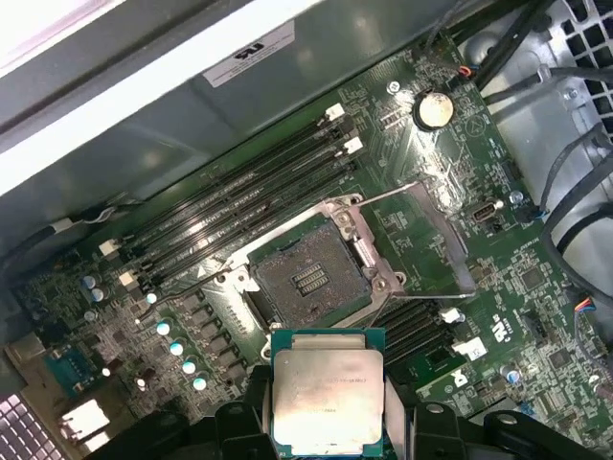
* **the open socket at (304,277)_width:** 0.068 m
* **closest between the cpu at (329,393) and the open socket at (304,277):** the cpu
